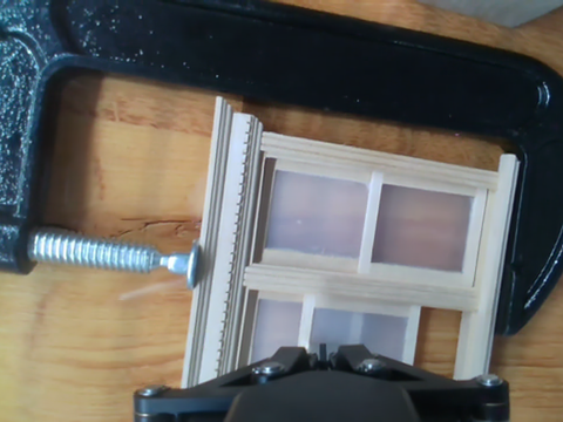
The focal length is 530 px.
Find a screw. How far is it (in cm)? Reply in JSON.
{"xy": [109, 253], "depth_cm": 23.3}
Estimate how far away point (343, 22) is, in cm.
25.0
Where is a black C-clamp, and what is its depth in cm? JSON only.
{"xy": [302, 65], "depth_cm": 24.9}
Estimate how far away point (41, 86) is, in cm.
22.7
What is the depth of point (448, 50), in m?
0.259
